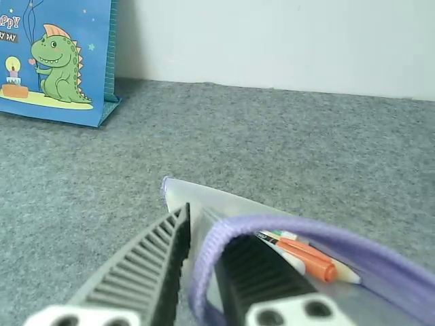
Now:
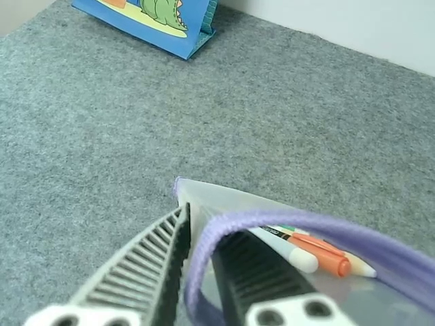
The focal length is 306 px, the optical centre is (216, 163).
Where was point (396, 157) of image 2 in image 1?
[301, 159]
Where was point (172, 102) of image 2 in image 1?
[91, 167]
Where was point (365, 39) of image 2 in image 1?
[250, 76]
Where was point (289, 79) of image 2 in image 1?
[195, 121]
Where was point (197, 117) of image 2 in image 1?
[118, 174]
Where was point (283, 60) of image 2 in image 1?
[187, 107]
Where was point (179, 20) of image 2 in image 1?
[82, 95]
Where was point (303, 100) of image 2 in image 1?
[212, 135]
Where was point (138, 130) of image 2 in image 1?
[60, 201]
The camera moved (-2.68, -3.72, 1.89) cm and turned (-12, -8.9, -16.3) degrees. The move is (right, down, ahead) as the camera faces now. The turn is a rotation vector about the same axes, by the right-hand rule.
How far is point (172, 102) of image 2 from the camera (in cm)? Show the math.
In image 1: (91, 167)
Lens distortion: small
Without the rotation = (91, 167) rotated by (12, 8.9, 16.3) degrees = (153, 76)
Disparity in y = 76 − 102 = -26 px
Pixels from centre = 76 − 163 = -87 px
Depth = (focal length × move down − pixels from centre × move ahead) ÷ disparity = (306 × (-3.72) − (-87) × 1.89) ÷ (-26) = (-1138.32 − (-164.43)) ÷ (-26) = -973.89 ÷ (-26) = 37.5 cm
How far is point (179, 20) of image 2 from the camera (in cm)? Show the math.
In image 1: (82, 95)
Lens distortion: small
Without the rotation = (82, 95) rotated by (12, 8.9, 16.3) degrees = (160, -1)
Disparity in y = -1 − 20 = -21 px
Pixels from centre = -1 − 163 = -164 px
Depth = (focal length × move down − pixels from centre × move ahead) ÷ disparity = (306 × (-3.72) − (-164) × 1.89) ÷ (-21) = (-1138.32 − (-309.96)) ÷ (-21) = -828.36 ÷ (-21) = 39.4 cm
